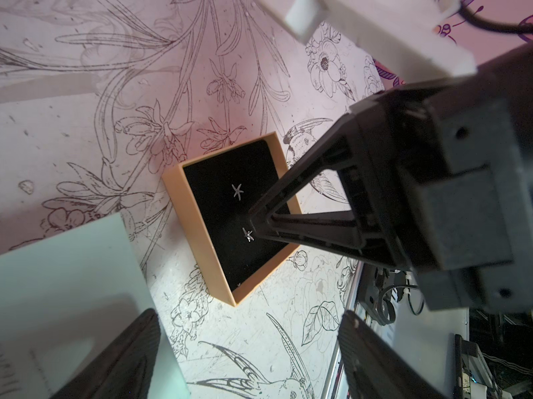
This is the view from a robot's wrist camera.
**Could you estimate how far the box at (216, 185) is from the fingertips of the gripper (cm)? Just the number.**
8.1

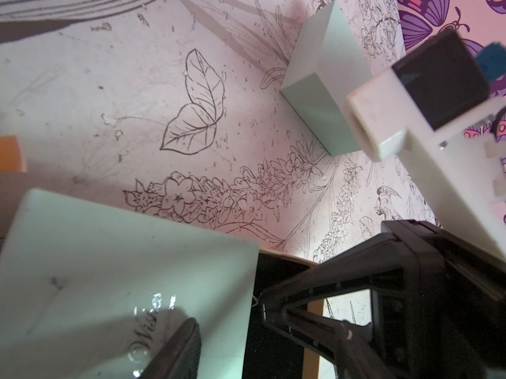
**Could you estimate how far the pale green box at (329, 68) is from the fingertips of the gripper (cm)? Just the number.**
18.5

